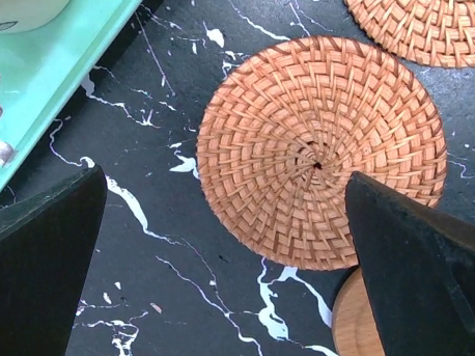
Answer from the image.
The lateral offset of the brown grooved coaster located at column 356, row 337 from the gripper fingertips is 64 mm to the right.
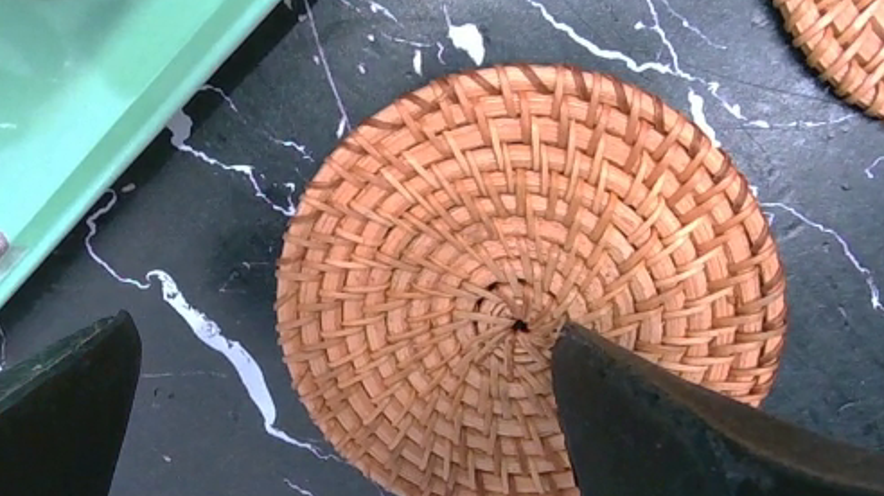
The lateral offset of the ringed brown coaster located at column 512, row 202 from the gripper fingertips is 33 mm to the right.
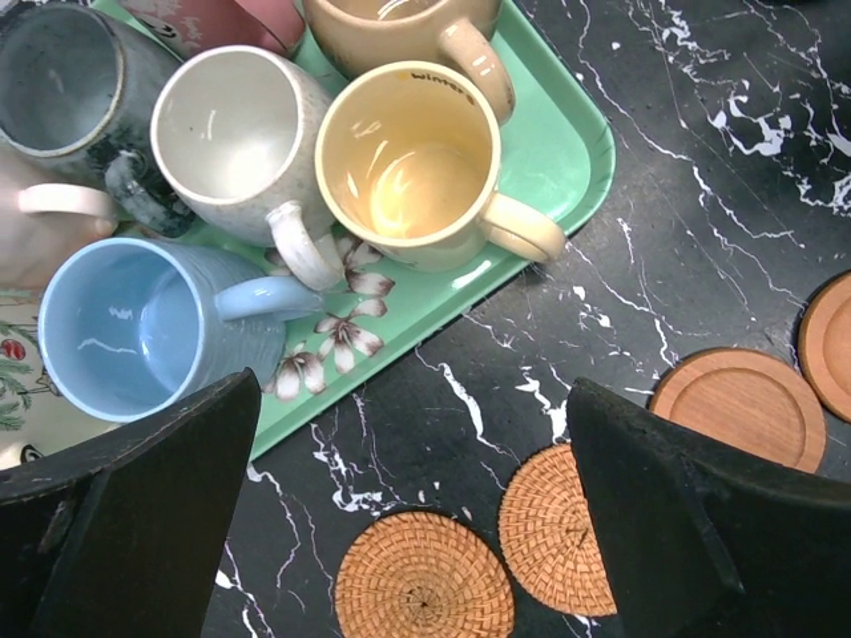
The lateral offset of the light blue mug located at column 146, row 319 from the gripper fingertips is 170 mm to the left.
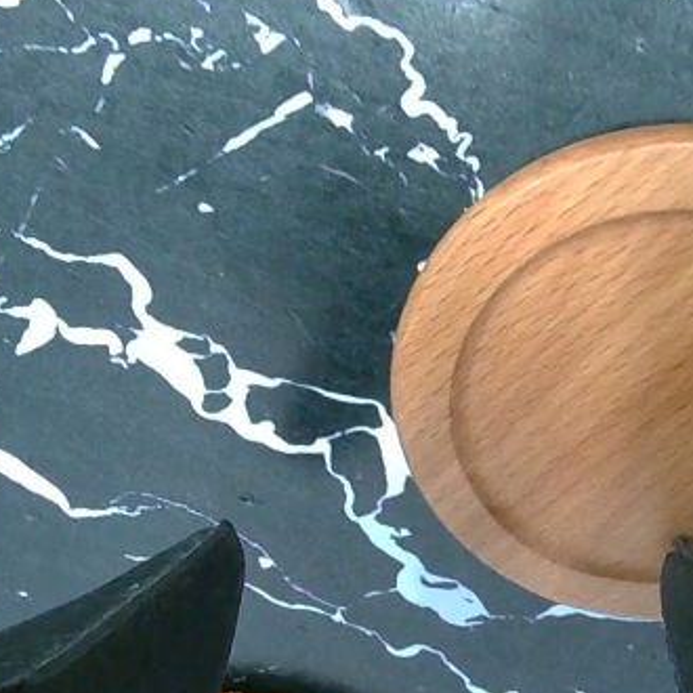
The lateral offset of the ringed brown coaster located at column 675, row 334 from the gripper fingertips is 36 mm to the right.
